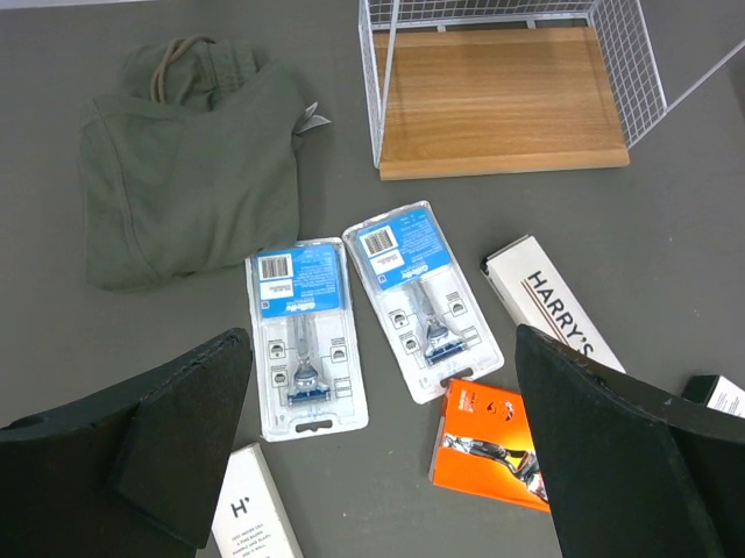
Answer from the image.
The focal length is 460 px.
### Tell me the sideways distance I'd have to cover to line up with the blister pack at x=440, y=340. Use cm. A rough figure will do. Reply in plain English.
6 cm to the right, roughly.

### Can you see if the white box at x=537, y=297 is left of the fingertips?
No

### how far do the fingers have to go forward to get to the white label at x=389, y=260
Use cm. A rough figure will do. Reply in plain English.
The white label at x=389, y=260: 24 cm.

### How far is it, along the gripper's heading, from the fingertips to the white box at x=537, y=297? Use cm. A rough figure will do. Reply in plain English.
20 cm in the pointing direction.

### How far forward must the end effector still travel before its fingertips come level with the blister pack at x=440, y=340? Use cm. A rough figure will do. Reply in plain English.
Still 17 cm.

